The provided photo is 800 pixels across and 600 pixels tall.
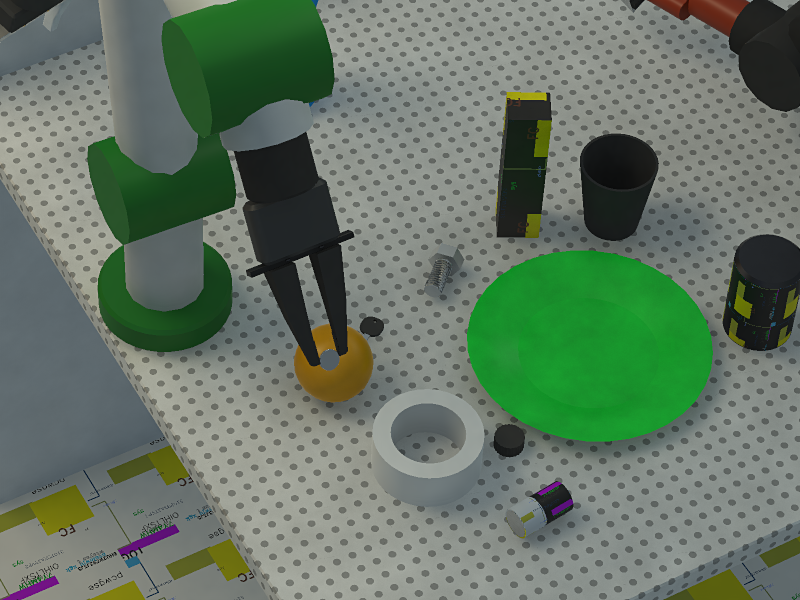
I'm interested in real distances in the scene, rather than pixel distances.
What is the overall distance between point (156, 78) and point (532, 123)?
0.435 m

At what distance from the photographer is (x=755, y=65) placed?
10.686 ft

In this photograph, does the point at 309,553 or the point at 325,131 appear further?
the point at 325,131

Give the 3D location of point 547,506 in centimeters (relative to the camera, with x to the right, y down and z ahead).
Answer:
(14.7, 20.5, 297.1)

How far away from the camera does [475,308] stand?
3.147 m

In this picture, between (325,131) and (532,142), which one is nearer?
(532,142)

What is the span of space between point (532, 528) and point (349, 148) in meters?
0.558

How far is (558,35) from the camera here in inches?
135.39

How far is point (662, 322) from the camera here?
315.8 centimetres

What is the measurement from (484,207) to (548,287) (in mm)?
137

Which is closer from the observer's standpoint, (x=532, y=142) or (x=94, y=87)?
(x=532, y=142)

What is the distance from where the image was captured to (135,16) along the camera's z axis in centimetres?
282.3

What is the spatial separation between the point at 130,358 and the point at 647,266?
56.0 cm

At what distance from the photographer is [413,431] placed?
3058 millimetres

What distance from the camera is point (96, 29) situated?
3389mm

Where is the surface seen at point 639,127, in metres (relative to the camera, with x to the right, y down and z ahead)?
(0.268, -0.193, 3.350)

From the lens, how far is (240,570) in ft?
12.762
